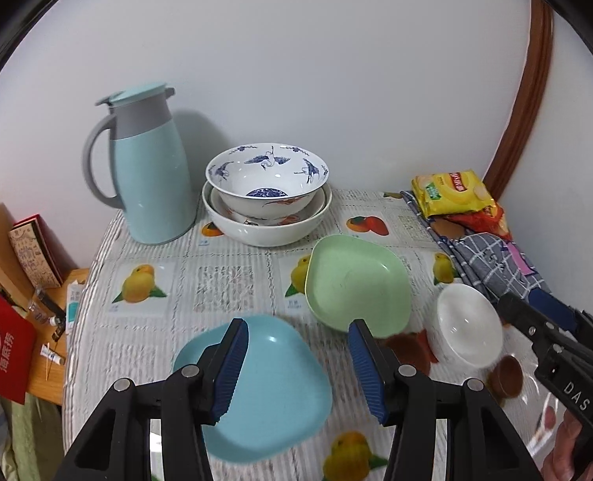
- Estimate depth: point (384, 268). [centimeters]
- About 34.7 cm from the camera.
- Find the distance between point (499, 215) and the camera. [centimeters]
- It's 42.4 cm away.
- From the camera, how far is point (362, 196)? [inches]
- The depth is 19.7 in.
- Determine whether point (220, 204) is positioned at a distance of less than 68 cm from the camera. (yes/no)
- Yes
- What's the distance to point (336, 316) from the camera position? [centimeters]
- 28.9 cm from the camera.
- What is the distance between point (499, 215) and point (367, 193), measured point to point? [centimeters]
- About 33.8 cm apart.
